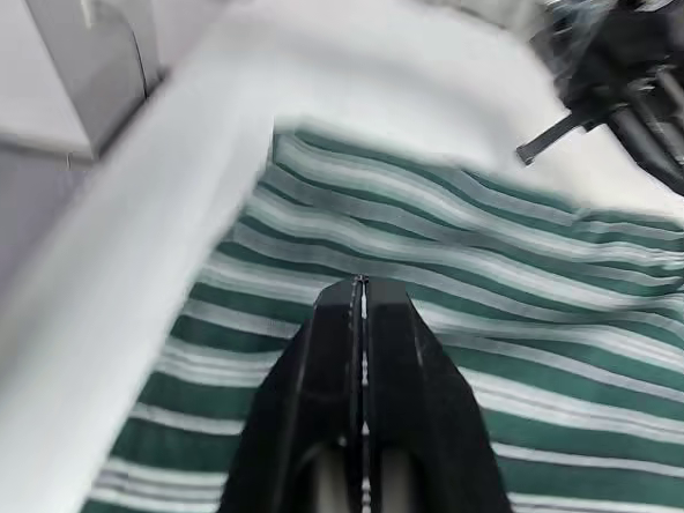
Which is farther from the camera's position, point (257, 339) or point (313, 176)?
point (313, 176)

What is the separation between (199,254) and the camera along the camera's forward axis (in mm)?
175

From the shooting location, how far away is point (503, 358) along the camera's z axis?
0.533ft

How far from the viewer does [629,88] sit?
6.92 inches

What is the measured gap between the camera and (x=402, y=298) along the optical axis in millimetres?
75

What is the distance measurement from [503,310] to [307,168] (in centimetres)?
14.4

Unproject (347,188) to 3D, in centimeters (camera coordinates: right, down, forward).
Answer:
(0.3, -4.2, 22.0)

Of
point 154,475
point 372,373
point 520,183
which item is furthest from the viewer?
point 520,183

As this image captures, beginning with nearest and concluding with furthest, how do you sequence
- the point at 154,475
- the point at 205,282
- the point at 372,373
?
the point at 372,373
the point at 154,475
the point at 205,282

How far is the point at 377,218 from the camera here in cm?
21.3

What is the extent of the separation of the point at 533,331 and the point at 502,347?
0.026 metres

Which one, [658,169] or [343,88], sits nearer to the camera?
[658,169]

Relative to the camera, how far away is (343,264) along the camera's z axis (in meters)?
0.189

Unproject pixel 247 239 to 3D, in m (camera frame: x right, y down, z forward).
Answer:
(-0.049, -0.009, 0.185)

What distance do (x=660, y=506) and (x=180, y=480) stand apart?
7.62 inches

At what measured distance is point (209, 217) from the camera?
0.191m

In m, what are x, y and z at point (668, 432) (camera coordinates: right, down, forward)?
(0.158, 0.085, 0.157)

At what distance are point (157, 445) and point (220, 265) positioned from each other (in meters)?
0.081

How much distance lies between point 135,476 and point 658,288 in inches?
12.00

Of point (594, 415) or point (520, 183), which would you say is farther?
point (520, 183)

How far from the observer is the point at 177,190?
0.200 m

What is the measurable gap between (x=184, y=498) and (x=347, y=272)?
0.380 ft

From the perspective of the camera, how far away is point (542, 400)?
0.154 m
